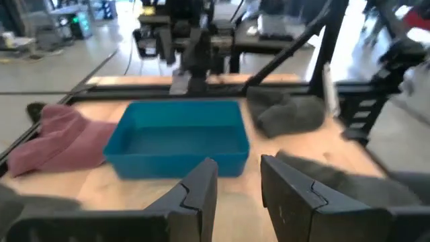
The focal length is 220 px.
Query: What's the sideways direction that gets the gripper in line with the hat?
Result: Left
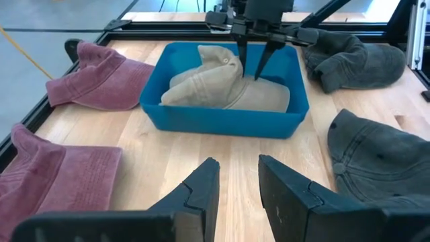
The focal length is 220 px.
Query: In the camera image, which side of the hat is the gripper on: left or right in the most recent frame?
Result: Right
